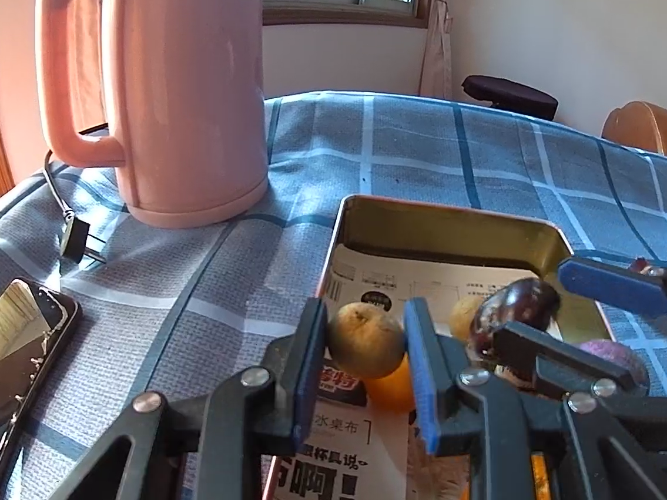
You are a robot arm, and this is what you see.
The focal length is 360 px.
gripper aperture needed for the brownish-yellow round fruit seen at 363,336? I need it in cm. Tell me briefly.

Something like 2.6 centimeters.

